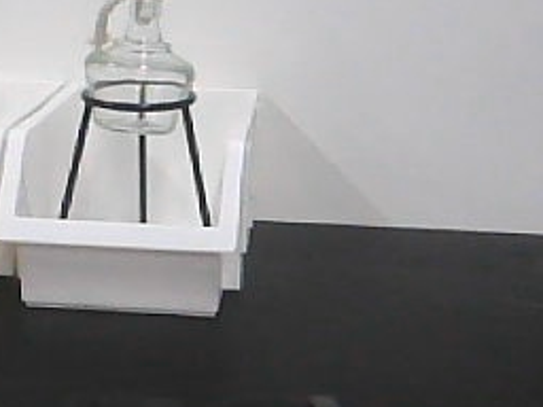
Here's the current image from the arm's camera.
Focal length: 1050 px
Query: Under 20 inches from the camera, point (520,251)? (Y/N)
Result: N
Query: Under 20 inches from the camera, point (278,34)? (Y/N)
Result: N
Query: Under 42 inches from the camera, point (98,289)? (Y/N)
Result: Y
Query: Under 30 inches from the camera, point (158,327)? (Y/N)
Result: Y
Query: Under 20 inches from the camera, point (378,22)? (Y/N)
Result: N
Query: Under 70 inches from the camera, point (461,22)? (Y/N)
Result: Y
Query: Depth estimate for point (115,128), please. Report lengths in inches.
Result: Roughly 27.8 inches.
